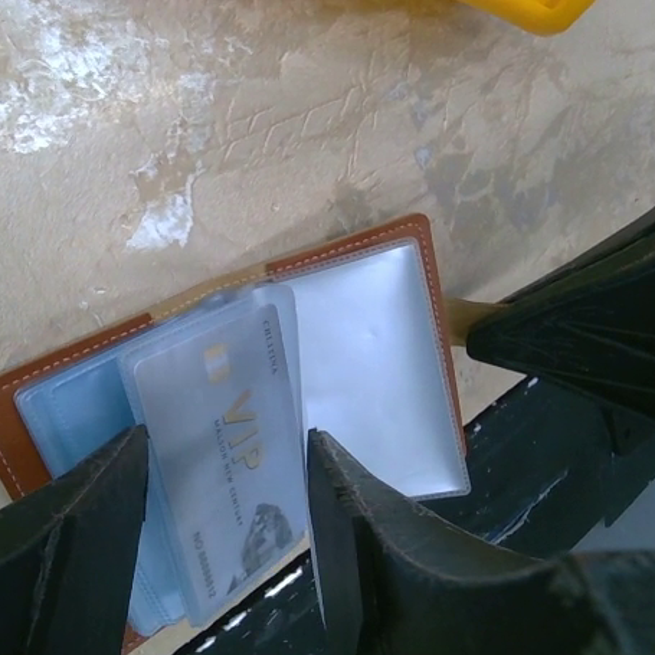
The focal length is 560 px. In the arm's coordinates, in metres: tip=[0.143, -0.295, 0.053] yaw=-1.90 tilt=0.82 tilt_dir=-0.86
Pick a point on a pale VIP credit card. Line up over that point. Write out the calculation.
Pale VIP credit card: at (219, 459)
Going straight down, the gripper lands at: (202, 425)
Gap right in the image ≈ 0.006 m
Gap up in the image ≈ -0.013 m
Image right, in the arm's axes = (cos(yaw), sin(yaw)) = (cos(-1.90), sin(-1.90)) = (-0.323, -0.946)
Image up, in the arm's axes = (-sin(yaw), cos(yaw)) = (0.946, -0.323)
Move = gap right × image right + gap up × image up = 0.006 × (-0.323, -0.946) + (-0.013) × (0.946, -0.323) = (-0.014, -0.001) m
New position = tip + move = (0.143, -0.295) + (-0.014, -0.001) = (0.129, -0.296) m
Distance to move = √((-0.014)² + (-0.001)²) = 0.014 m
Lined up before the move (within 0.02 m)? 0.014 < 0.02, so yes
